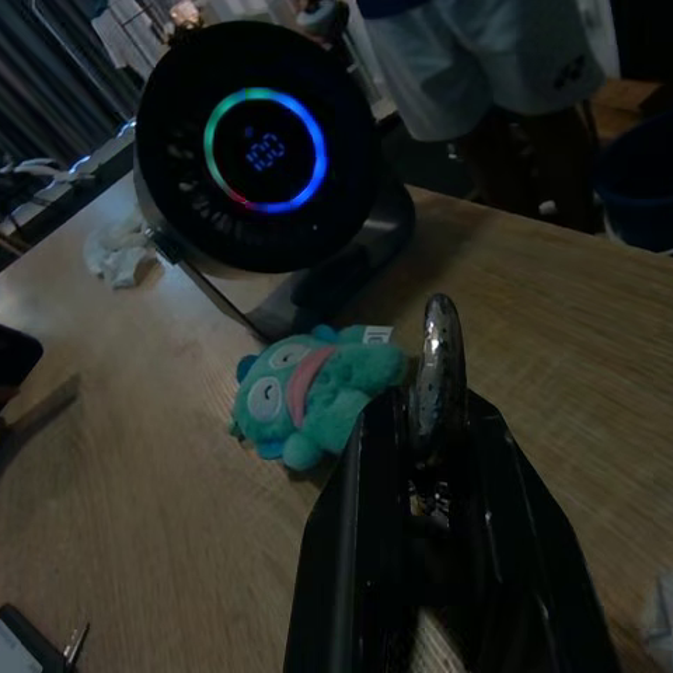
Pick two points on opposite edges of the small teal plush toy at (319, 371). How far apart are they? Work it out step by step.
Real size ≈ 8.2 cm
Edges: (256, 447), (359, 325)
Size in pixels = sqrt((359 - 256)^2 + (447 - 325)^2) = 160 px
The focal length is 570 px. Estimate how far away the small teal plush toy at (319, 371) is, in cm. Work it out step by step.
Depth = focal length * real size / size in pixels = 570 * 8.2 / 160 = 29.2 cm
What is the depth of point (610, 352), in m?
0.240
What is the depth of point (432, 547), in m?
0.080
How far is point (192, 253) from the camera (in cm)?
30.4
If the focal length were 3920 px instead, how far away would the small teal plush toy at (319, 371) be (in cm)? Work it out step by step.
Depth = focal length * real size / size in pixels = 3920 * 8.2 / 160 = 200.9 cm
